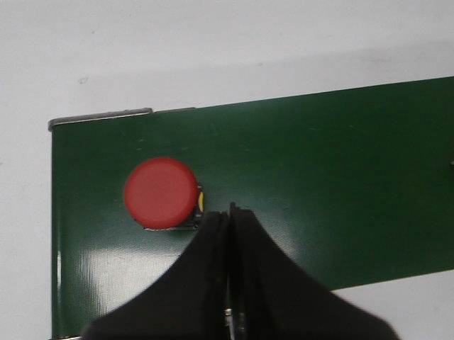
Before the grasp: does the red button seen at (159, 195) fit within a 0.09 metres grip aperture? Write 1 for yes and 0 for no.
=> 1
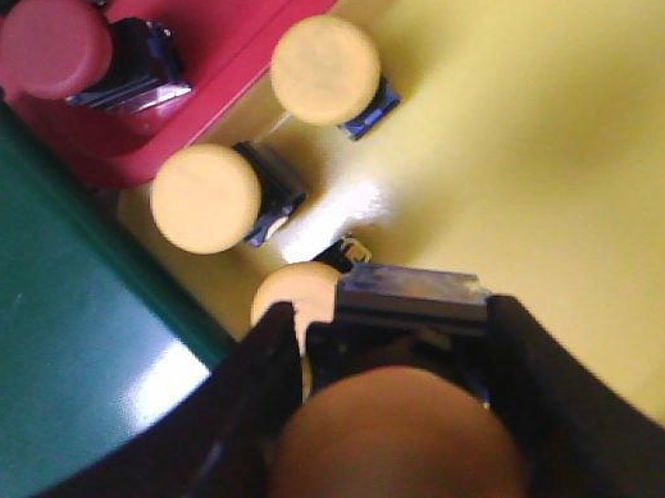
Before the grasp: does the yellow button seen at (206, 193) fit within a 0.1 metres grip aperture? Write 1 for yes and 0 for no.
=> 1
